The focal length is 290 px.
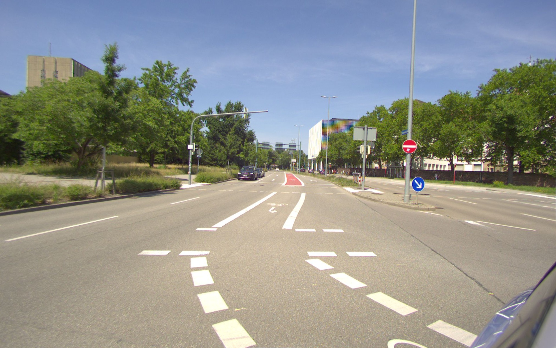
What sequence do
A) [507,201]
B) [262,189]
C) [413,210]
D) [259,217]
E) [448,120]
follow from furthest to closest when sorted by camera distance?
[448,120] > [262,189] > [507,201] > [413,210] > [259,217]

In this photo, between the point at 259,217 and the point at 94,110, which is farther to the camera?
the point at 94,110

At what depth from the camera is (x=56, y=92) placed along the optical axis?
20.9 m

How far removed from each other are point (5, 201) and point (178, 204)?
17.0ft

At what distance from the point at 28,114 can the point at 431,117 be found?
6183cm

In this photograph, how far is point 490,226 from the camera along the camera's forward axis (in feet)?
25.2

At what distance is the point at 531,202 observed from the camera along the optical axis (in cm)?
1453

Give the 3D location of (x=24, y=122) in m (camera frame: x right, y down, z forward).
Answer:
(-16.71, -3.07, 19.21)

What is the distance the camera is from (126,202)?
11643 mm

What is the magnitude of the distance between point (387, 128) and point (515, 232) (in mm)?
61754

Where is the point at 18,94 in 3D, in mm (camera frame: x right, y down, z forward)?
(-16481, -4753, 18546)

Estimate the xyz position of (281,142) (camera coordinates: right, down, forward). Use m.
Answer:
(1.78, -6.64, 70.38)

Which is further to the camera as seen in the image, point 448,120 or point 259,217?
point 448,120

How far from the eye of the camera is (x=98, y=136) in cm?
1292

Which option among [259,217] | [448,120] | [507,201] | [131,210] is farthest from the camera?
[448,120]

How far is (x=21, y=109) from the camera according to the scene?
62.3 feet

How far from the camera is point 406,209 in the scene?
36.0ft

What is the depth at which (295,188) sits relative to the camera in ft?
69.8

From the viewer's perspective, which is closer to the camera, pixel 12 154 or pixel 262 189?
pixel 262 189

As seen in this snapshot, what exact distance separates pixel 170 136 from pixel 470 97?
5043 cm

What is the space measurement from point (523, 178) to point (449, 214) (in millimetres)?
49363

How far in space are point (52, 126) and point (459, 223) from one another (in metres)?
22.6

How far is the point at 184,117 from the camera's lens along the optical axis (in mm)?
36722
